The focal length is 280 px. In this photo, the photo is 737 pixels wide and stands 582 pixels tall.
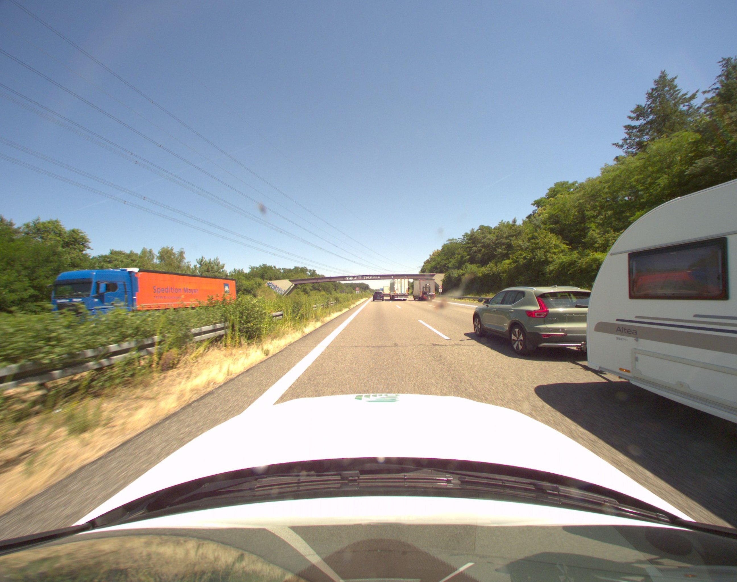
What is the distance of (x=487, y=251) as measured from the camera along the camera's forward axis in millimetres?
49197

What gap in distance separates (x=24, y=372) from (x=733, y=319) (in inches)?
280

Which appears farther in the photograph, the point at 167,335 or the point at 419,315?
the point at 419,315

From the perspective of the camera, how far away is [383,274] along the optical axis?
261 ft

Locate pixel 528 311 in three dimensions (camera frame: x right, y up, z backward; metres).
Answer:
(3.47, -0.49, -6.19)

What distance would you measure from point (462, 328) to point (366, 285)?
172 ft

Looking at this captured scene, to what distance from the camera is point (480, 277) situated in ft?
160

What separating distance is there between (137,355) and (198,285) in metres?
24.5

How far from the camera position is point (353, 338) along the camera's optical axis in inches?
363

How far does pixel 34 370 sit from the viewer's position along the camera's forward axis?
3.40 metres

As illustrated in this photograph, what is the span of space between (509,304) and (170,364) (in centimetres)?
780

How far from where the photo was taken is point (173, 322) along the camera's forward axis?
568 cm

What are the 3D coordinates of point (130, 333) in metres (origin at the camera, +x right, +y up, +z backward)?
(-4.11, -0.74, -4.65)

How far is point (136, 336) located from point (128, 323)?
0.26m

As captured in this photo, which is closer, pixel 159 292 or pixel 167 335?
pixel 167 335

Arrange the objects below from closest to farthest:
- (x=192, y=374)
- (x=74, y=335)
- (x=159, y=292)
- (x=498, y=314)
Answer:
(x=74, y=335) < (x=192, y=374) < (x=498, y=314) < (x=159, y=292)

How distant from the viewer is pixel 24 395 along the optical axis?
2901 millimetres

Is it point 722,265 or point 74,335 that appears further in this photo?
point 74,335

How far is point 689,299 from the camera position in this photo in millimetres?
2780

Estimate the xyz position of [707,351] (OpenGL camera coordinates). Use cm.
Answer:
(321, -59, -266)

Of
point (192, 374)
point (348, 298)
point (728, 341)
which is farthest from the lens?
point (348, 298)

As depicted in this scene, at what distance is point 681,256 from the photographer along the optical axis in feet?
9.36

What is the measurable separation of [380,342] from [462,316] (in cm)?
998
